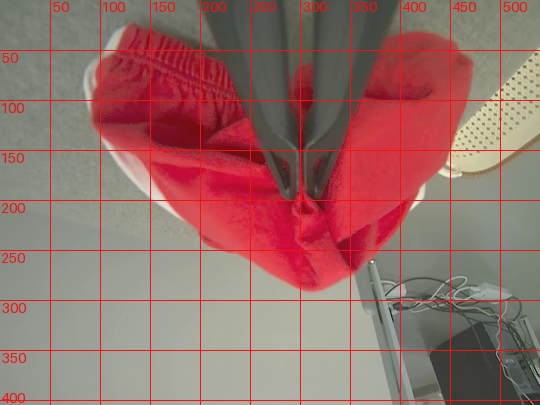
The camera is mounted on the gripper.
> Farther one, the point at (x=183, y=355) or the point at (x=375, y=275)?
The point at (x=375, y=275).
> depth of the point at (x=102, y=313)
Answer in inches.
Approximately 17.0 inches.
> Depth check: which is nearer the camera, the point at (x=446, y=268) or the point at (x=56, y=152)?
The point at (x=56, y=152).
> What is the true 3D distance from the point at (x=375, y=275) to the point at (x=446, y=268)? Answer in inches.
Approximately 12.7 inches.
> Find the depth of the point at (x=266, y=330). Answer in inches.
Approximately 20.7 inches.
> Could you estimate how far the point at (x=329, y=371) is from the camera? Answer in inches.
Approximately 20.5 inches.
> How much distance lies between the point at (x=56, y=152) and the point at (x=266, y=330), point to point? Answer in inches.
Approximately 17.9 inches.
